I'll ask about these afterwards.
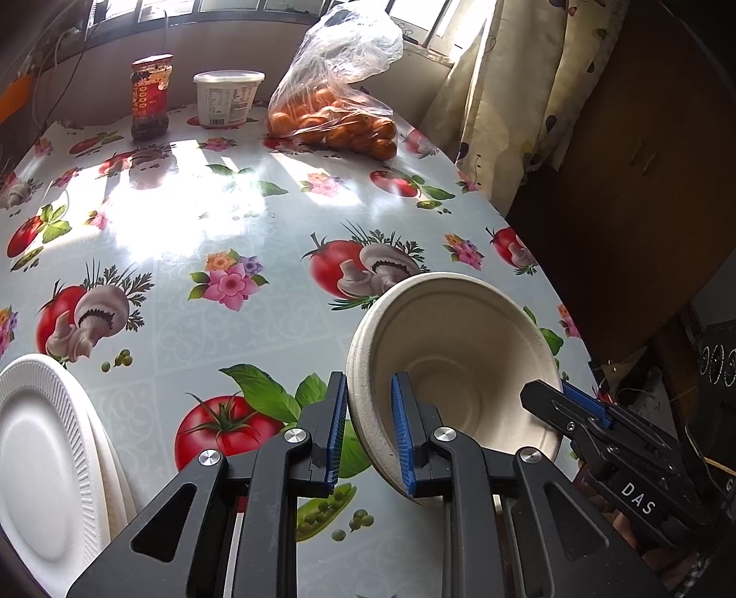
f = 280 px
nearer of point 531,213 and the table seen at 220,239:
the table seen at 220,239
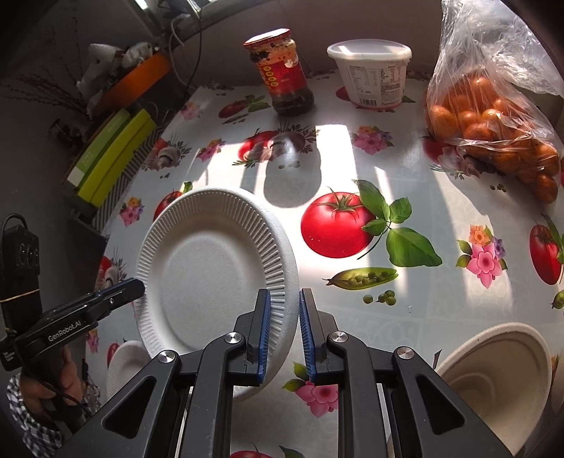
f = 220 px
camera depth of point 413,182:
18 cm
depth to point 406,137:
20 cm
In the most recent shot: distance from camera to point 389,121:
22 cm
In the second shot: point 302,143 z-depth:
25 cm
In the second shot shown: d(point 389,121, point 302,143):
12 cm
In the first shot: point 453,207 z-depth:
36 cm
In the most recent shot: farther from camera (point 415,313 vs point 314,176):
point 314,176
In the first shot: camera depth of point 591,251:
69 cm
